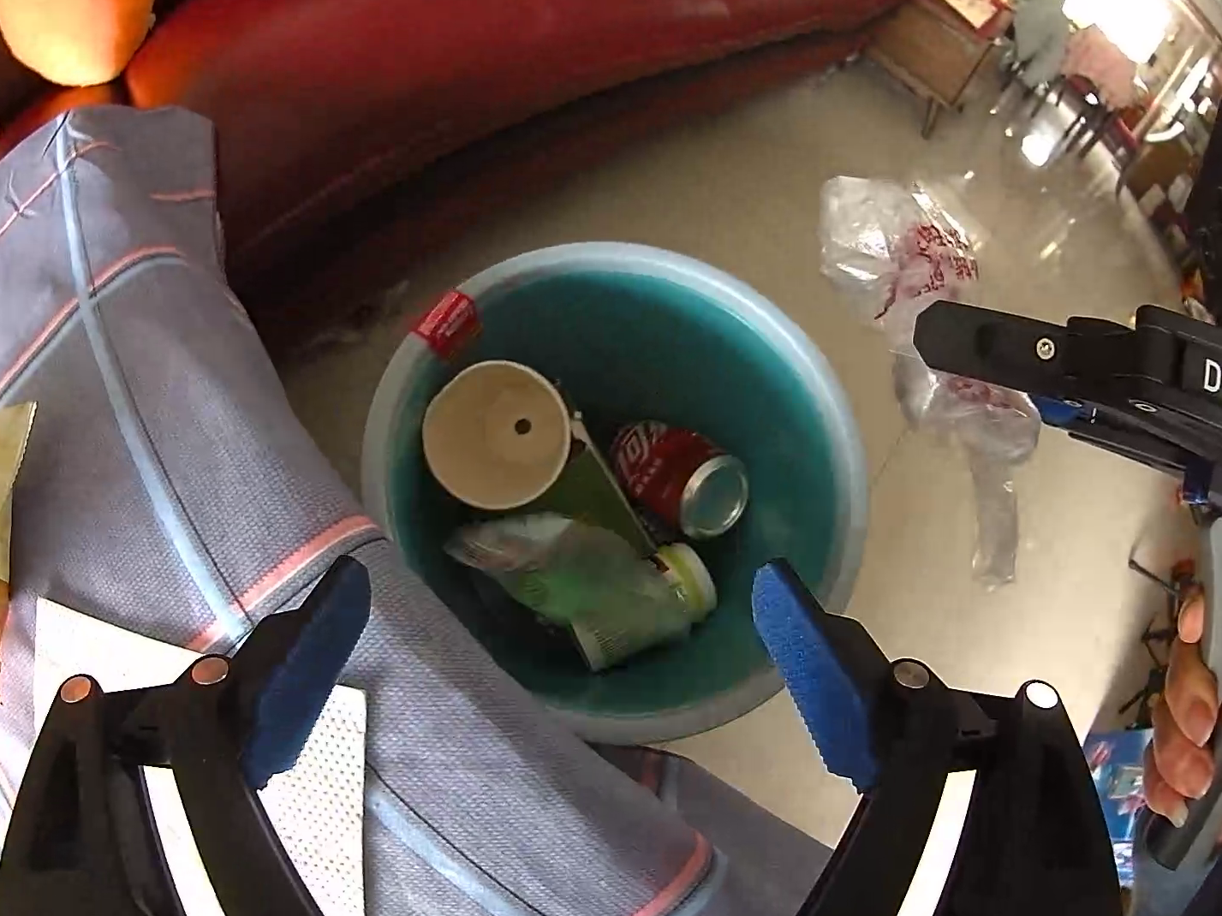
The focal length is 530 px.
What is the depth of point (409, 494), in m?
0.23
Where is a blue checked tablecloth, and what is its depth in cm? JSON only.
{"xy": [144, 382], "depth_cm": 14.6}
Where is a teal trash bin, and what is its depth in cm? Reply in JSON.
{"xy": [820, 401], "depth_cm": 24.3}
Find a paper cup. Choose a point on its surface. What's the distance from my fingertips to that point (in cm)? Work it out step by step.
Where the fingertips would meet: at (556, 562), depth ≈ 13.1 cm
Paper cup: at (498, 433), depth ≈ 25.9 cm
Forward = object depth − fingertip depth = 25.9 − 13.1 = 12.8 cm
Right of the fingertips ≈ -2.9 cm
Down from the fingertips ≈ -3.1 cm
Distance = √(forward² + right² + down²) = √(12.8² + (-2.9)² + (-3.1)²) = 13.5 cm
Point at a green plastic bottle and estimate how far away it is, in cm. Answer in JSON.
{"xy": [598, 584], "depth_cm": 27.9}
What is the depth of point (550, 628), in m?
0.29
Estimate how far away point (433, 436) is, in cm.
25.7
